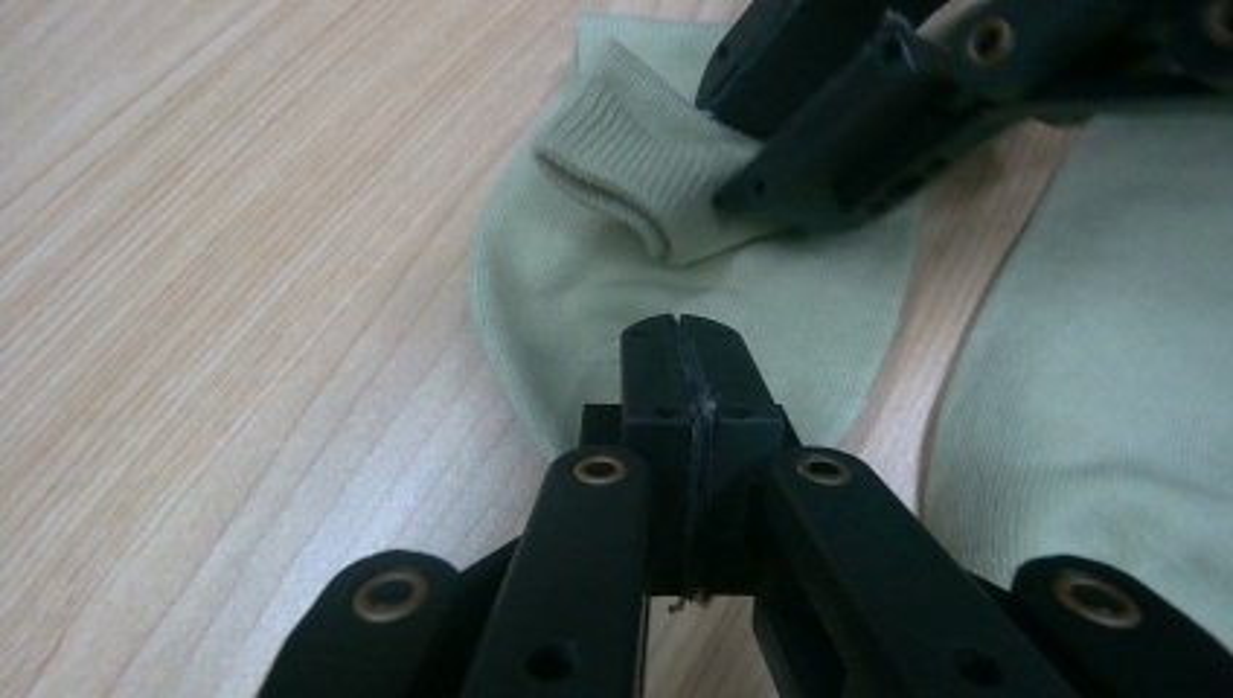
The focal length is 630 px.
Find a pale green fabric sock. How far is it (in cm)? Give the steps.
Pixel: (606, 251)
Endpoints: (478, 235), (911, 235)
Span in pixels = 911 - 478 = 433 px
Physical span ≈ 8.1 cm
Depth = focal length × physical span / span in pixels = 630 × 8.1 / 433 = 11.8 cm
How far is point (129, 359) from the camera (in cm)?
12.7
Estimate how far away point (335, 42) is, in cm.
15.3
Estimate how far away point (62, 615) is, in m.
0.111
